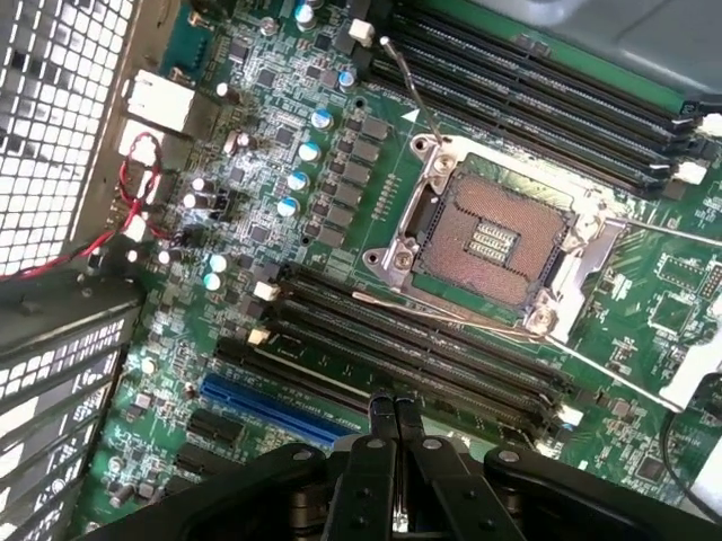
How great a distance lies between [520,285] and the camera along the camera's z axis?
204mm

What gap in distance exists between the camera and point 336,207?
0.199 m

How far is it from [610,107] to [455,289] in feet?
0.339

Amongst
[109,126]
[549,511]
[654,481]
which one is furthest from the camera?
[654,481]

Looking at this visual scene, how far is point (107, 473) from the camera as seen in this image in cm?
23.1

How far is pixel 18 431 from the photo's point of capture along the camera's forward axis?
16.2 centimetres

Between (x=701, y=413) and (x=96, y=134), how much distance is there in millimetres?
293

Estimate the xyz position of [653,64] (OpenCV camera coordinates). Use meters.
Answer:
(0.121, -0.087, 0.181)

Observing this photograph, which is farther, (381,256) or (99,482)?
(99,482)

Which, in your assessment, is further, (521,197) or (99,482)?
(99,482)

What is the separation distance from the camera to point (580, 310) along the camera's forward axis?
0.193 m

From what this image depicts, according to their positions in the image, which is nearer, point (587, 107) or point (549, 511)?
point (549, 511)

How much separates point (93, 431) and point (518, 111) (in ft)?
0.837

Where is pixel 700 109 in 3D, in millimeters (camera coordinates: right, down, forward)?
(141, -69, 182)

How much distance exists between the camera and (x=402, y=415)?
13.5 centimetres

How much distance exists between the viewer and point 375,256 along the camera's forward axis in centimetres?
21.0

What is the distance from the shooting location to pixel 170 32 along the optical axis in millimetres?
183

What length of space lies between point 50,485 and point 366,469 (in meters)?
0.187

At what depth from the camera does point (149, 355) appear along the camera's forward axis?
22.1 centimetres

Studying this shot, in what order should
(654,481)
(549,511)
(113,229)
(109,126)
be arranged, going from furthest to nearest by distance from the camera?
(654,481) → (113,229) → (109,126) → (549,511)

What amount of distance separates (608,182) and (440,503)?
0.557 feet

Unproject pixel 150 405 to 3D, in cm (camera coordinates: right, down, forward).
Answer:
(-10.7, 6.6, 22.5)

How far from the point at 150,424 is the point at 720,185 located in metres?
0.294
